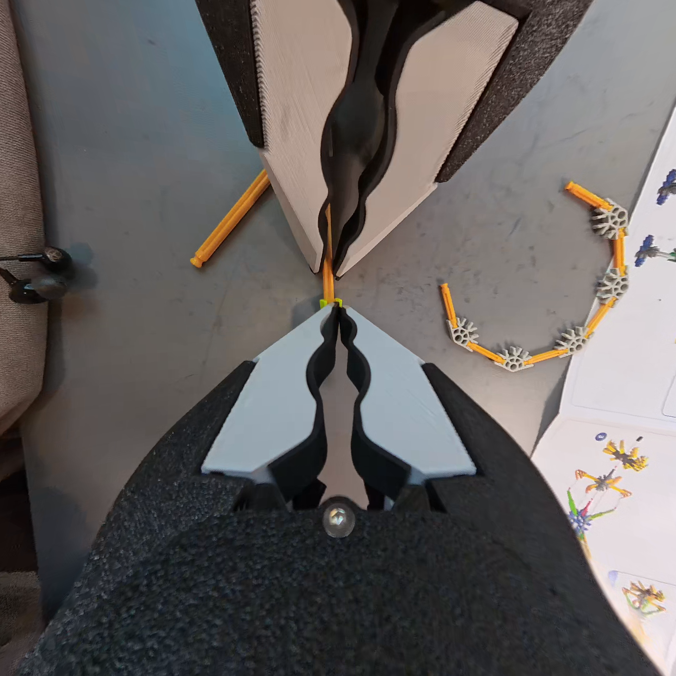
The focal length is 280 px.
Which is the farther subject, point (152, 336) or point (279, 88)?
point (152, 336)

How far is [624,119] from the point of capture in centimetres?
13.7

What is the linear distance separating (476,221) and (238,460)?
0.155 metres

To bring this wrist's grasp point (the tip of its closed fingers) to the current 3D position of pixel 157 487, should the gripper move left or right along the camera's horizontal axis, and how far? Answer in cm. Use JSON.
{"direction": "left", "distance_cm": 3.8}

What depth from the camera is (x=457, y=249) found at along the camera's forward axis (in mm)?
152

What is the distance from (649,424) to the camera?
0.178 meters

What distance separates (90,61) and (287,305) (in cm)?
14.0

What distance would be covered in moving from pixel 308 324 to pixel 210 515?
7.5cm

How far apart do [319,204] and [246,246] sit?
60 millimetres

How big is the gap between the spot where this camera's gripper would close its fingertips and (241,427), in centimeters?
9.1

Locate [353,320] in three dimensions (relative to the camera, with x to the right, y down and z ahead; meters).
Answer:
(0.007, -0.007, 0.120)

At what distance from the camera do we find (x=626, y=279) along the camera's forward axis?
0.501 ft

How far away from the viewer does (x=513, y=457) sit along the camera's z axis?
0.220 feet

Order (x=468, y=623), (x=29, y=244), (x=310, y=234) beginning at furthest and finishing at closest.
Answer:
(x=29, y=244) > (x=310, y=234) > (x=468, y=623)

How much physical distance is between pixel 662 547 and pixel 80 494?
1.312ft

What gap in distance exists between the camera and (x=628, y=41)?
12.9cm

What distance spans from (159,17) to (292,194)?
0.111 meters

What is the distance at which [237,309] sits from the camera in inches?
6.26

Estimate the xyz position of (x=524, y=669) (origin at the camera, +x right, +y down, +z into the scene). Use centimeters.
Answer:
(2.4, 4.3, 3.7)

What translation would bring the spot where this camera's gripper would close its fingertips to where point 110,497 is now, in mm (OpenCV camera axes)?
(-151, 120, 36)

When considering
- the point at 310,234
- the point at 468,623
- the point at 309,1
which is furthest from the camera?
the point at 310,234

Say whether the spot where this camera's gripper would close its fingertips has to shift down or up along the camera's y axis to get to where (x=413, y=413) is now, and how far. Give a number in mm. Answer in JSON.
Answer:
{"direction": "down", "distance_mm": 35}

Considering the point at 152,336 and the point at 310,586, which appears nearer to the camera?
the point at 310,586

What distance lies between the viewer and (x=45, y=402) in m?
0.171

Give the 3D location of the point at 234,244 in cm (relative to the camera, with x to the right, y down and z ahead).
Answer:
(-5.5, -4.9, 15.0)

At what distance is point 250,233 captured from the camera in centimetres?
14.9
